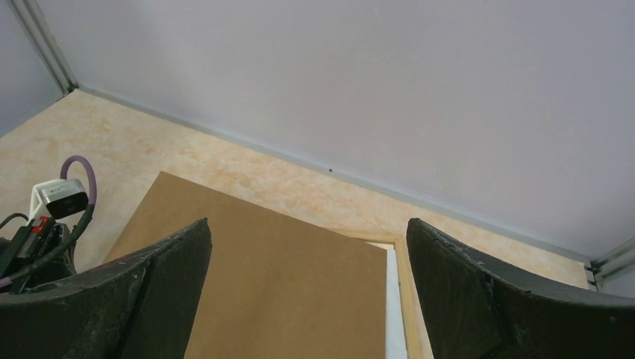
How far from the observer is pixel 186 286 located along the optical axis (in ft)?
0.39

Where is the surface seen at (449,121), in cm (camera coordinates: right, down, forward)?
(21.1, -9.6, 51.7)

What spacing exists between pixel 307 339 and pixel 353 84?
15.38 inches

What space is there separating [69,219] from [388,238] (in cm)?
52.6

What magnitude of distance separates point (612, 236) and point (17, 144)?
110.5 cm

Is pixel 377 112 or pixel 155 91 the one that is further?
pixel 155 91

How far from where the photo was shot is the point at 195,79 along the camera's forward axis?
629 mm

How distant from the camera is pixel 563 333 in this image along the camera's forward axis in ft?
0.18

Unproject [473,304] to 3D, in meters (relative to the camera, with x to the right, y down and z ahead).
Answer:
(0.043, 0.034, 0.088)

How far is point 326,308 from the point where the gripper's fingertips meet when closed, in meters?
0.35

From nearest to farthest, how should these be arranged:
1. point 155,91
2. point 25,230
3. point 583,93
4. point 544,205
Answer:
point 25,230 < point 583,93 < point 544,205 < point 155,91

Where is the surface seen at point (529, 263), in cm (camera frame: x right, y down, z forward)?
(38.5, 14.9, 58.2)

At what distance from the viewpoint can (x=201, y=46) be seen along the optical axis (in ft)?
1.88

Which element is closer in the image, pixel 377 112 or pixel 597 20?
pixel 597 20

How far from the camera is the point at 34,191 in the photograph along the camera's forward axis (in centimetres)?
36.2

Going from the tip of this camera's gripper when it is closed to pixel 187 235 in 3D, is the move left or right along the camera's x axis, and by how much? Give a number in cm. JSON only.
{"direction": "left", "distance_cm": 4.5}

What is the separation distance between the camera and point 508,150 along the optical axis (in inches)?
20.37

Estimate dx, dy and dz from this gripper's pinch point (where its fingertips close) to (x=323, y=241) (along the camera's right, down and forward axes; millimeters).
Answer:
(12, 71, 348)

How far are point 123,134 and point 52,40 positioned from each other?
0.26 meters

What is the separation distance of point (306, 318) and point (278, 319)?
40 mm

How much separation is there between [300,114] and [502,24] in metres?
0.34

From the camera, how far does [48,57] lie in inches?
27.20

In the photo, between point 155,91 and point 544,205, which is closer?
point 544,205

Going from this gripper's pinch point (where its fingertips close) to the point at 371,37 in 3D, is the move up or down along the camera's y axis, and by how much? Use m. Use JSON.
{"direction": "up", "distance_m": 0.229}

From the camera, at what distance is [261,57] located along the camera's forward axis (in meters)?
0.55

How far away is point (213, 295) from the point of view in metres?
0.41

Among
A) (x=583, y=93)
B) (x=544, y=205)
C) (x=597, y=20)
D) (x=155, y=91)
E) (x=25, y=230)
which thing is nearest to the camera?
(x=25, y=230)
